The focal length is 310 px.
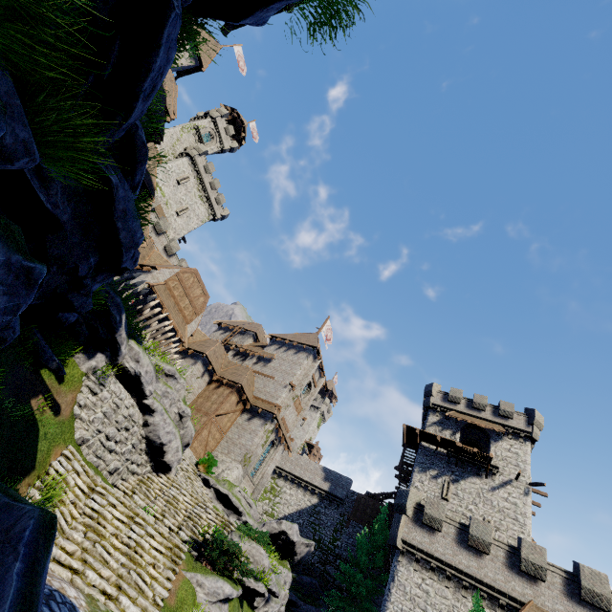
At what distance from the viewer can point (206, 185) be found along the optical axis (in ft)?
161

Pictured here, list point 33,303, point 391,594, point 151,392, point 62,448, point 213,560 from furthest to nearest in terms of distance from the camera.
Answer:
point 391,594, point 151,392, point 213,560, point 62,448, point 33,303

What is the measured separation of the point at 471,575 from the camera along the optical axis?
19.9 meters

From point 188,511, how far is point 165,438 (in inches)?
141

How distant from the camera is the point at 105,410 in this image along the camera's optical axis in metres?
12.3

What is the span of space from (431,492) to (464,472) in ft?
12.8

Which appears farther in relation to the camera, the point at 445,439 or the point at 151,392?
the point at 445,439

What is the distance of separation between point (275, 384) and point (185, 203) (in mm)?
32249

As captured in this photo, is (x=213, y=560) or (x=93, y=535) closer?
(x=93, y=535)

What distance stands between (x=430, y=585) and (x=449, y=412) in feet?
57.2

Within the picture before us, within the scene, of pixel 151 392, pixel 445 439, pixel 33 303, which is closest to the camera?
pixel 33 303

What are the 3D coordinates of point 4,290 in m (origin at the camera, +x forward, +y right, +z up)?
(3.45, -3.40, 0.18)

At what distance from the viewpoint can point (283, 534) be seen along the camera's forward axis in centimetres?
2503

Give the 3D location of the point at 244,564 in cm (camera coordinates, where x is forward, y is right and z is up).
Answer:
(1236, -249, -1045)

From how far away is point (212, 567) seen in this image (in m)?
12.6

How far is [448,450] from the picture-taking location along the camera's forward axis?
103ft

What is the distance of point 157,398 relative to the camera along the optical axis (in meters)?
15.1

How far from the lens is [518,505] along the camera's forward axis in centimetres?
2711

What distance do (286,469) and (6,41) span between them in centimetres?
4504

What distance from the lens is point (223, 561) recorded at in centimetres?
1307

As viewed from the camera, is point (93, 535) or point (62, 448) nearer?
point (93, 535)

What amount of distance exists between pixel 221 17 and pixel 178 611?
48.4ft

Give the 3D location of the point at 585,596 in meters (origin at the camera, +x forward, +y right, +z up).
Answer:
(18.05, 16.50, -17.12)
